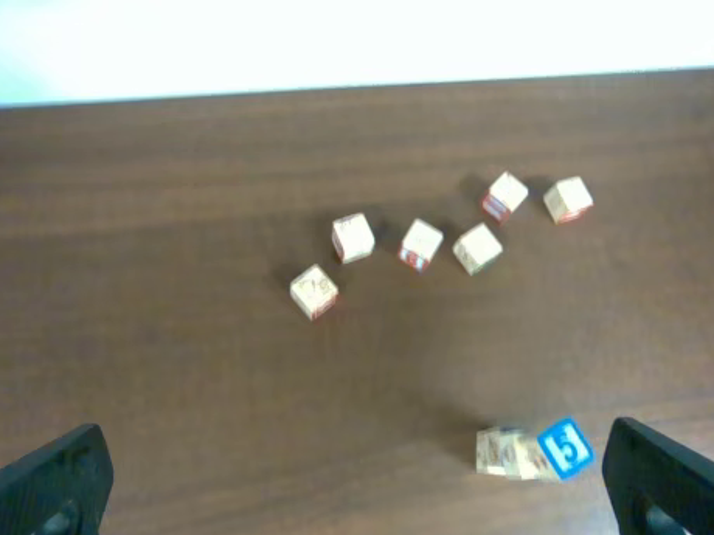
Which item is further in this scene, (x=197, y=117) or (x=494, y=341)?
(x=197, y=117)

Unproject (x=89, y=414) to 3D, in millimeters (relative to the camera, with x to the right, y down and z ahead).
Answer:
(-218, 120, 408)

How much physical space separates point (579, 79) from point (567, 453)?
0.475 metres

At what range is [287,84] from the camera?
54.8 cm

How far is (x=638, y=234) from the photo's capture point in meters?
0.534

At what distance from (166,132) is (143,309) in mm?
189

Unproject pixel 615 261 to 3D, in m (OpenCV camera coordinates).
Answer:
(0.268, -0.006, 0.518)

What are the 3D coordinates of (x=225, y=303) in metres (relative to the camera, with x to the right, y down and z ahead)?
(-0.118, 0.032, 0.456)

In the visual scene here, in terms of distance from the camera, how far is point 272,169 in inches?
20.24

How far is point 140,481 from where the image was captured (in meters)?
0.394

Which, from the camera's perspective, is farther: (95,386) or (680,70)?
(680,70)

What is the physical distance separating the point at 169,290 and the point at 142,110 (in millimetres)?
203

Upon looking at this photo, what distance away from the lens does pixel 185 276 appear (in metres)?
0.461

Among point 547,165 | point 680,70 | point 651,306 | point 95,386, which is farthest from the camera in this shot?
point 680,70

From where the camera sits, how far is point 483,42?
0.538m

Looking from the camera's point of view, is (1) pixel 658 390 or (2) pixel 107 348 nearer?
(2) pixel 107 348

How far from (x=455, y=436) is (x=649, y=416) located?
0.615 feet

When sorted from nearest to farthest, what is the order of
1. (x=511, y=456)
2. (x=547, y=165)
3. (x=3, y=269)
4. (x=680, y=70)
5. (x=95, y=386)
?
(x=511, y=456)
(x=95, y=386)
(x=3, y=269)
(x=547, y=165)
(x=680, y=70)

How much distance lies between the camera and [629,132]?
588mm

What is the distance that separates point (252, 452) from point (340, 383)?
9.2 centimetres

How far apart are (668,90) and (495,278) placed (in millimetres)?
365

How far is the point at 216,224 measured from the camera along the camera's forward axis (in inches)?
19.09

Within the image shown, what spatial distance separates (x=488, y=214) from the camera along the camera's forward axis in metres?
0.522
